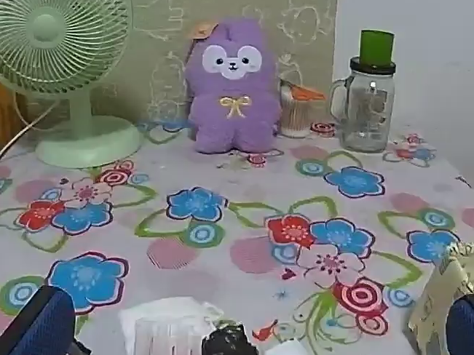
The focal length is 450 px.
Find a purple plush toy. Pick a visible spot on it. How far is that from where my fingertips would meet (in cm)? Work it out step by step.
Where the fingertips would meet: at (257, 278), depth ≈ 13.1 cm
Purple plush toy: at (231, 72), depth ≈ 66.1 cm
Forward = object depth - fingertip depth = 66.1 - 13.1 = 53.0 cm
Right of the fingertips ≈ -4.0 cm
Down from the fingertips ≈ -16.9 cm
Straight-line distance = sqrt(forward^2 + right^2 + down^2) = sqrt(53.0^2 + (-4.0)^2 + (-16.9)^2) = 55.8 cm
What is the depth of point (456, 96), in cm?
82.3
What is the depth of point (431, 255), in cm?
45.0
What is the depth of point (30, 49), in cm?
49.0
